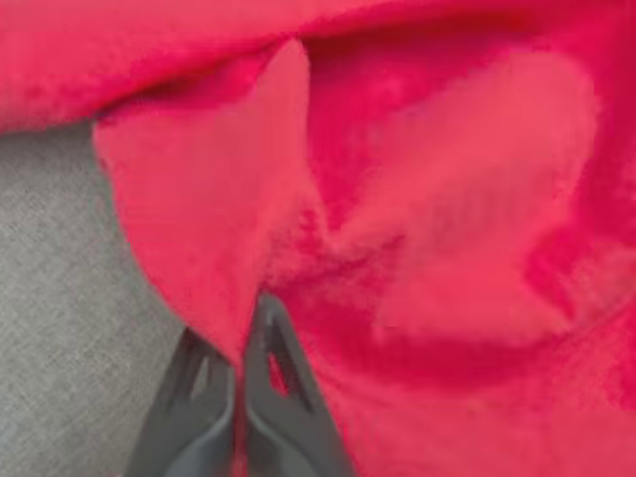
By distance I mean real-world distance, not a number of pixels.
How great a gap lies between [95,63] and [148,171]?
3.5cm

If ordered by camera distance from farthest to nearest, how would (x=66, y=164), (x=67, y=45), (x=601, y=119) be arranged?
(x=601, y=119)
(x=66, y=164)
(x=67, y=45)

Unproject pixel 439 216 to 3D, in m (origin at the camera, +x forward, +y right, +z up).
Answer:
(0.183, 0.032, 0.005)

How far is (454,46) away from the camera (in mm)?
219

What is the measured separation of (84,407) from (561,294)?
0.137 metres

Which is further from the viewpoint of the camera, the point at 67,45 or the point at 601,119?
the point at 601,119

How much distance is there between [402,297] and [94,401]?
0.091m

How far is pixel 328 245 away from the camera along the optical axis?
0.532ft

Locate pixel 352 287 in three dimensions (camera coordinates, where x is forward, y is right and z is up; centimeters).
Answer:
(17.0, 0.9, -1.3)

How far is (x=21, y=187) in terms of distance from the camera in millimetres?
186

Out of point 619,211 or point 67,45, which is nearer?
point 67,45

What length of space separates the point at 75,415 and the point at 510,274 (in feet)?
0.422

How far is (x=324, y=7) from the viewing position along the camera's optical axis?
0.627 feet

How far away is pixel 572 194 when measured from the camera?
0.207 m

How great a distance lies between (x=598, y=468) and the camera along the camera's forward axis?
18.0cm

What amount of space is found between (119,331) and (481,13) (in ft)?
0.492

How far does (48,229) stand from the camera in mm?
184

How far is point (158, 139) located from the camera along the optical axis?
0.567 ft

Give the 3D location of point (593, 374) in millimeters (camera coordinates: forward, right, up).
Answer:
(196, 78, -40)

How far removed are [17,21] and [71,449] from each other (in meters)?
0.120

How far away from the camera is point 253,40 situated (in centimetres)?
18.3

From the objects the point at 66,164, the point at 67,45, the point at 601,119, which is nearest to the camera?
the point at 67,45
